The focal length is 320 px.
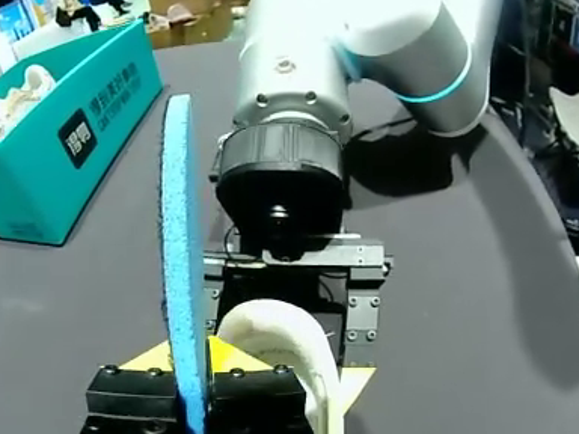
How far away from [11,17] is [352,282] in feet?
21.824

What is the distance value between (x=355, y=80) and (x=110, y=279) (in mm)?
291

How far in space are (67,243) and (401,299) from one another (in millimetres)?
343

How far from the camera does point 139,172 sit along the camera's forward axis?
363 millimetres

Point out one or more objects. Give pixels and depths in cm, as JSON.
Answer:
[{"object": "blue insole", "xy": [177, 223], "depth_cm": 7.9}]

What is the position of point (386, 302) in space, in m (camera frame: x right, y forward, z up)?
(0.084, 0.253, -0.069)

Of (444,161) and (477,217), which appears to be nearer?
(477,217)

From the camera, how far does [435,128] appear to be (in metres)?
0.294

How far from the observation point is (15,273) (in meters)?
0.255

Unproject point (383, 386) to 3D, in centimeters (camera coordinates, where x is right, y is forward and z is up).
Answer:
(7.7, 20.6, -12.2)

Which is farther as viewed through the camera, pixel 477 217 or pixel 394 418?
pixel 477 217

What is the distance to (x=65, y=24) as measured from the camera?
3257 mm

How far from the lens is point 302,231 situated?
19.1 centimetres

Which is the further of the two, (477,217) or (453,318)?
(477,217)

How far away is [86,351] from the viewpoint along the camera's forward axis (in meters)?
0.211

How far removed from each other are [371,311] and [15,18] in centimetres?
669.8

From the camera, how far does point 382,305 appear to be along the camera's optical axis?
0.823 feet

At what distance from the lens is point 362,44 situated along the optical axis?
0.220 metres
